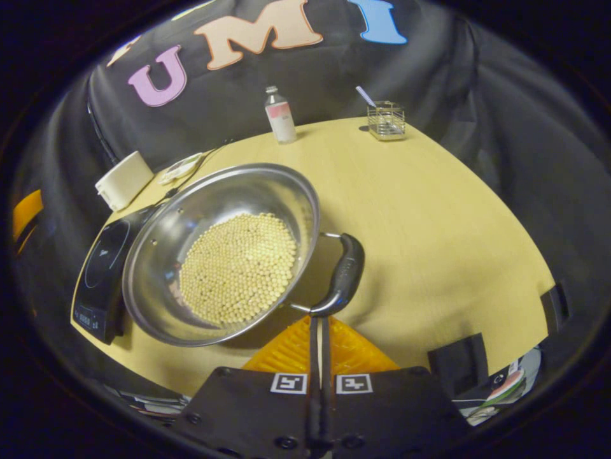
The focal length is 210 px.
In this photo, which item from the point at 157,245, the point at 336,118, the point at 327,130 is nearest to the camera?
the point at 157,245

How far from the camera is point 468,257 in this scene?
7.43 inches

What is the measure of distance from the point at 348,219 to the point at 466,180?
0.242 meters

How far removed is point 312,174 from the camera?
388mm

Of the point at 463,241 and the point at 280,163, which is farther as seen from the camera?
the point at 280,163

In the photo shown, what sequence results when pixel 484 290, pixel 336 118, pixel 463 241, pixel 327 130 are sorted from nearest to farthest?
1. pixel 484 290
2. pixel 463 241
3. pixel 327 130
4. pixel 336 118

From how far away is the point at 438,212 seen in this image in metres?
0.248

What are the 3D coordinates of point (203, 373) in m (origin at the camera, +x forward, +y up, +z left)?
(0.159, -0.185, 0.123)

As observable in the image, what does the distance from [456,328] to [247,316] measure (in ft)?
0.716

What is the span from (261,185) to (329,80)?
53.6 cm

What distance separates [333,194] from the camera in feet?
1.079

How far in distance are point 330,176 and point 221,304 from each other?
29.7cm

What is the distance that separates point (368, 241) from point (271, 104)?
1.516 feet

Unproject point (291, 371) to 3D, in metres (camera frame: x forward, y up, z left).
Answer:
(0.075, -0.075, 0.008)

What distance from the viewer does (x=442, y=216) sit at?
0.793ft

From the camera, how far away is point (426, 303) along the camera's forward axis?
172mm

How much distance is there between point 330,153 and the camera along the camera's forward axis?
43.5cm

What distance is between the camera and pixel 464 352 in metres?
0.110

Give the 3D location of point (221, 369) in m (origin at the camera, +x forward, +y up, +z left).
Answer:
(0.065, -0.069, 0.039)

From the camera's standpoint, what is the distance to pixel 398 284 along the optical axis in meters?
0.197

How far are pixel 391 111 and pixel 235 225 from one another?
41.1 cm

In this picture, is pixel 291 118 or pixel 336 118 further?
pixel 336 118

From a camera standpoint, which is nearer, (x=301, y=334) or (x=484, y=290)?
(x=301, y=334)
